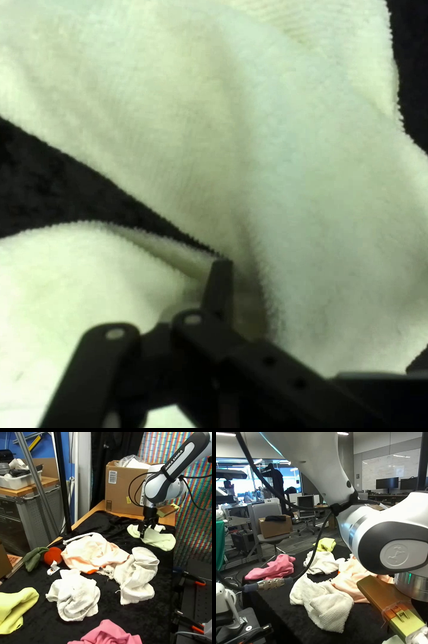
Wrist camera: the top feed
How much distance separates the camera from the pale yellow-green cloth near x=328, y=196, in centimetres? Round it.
About 14 cm.
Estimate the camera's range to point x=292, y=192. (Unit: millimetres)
About 138 mm.
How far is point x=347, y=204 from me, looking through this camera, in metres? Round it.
About 0.14 m.
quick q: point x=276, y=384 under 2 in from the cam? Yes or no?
No.
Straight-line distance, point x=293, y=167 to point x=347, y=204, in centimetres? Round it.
About 2 cm.
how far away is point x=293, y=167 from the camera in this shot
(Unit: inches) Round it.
About 5 in.
